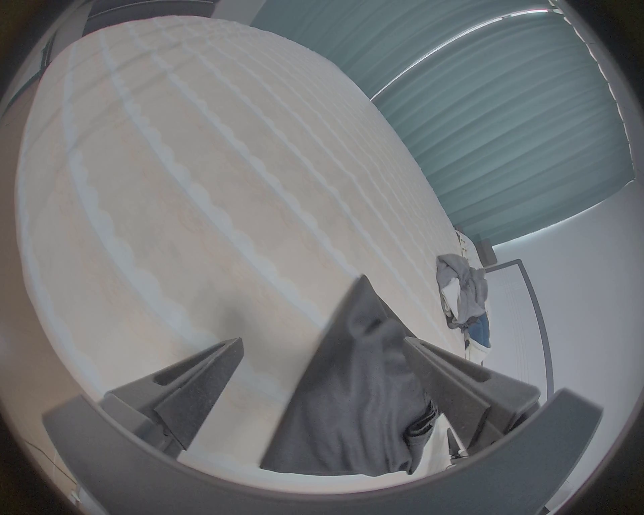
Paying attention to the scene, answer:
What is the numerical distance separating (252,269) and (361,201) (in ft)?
0.726

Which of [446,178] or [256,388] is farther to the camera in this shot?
[446,178]

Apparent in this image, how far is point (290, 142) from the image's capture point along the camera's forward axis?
0.716 feet

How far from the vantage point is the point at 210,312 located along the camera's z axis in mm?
108

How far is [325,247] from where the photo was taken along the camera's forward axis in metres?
0.199

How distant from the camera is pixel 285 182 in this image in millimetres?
190

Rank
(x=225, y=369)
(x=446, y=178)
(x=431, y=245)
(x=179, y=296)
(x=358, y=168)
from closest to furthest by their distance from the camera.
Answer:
(x=225, y=369) → (x=179, y=296) → (x=358, y=168) → (x=431, y=245) → (x=446, y=178)

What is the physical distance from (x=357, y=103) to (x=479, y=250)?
64.79 inches

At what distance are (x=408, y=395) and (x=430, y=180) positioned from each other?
5.235ft

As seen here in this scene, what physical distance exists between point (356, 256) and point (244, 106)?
26.7 cm

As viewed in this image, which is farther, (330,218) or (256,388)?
(330,218)

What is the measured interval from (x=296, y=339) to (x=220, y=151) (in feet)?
0.658

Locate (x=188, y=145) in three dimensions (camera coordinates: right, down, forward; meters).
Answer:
(-0.130, -0.109, 0.125)

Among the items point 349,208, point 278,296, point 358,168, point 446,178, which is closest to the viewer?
point 278,296

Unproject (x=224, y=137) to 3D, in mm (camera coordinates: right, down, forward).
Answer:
(-108, -134, 153)

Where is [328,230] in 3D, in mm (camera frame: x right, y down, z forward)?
(9, -33, 210)

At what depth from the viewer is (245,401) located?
0.325 feet

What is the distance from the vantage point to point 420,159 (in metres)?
1.197

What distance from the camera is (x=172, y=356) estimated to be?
81mm

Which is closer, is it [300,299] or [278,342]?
[278,342]

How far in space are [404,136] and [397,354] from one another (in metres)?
1.559

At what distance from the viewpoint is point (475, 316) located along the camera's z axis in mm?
455

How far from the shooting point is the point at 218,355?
68mm
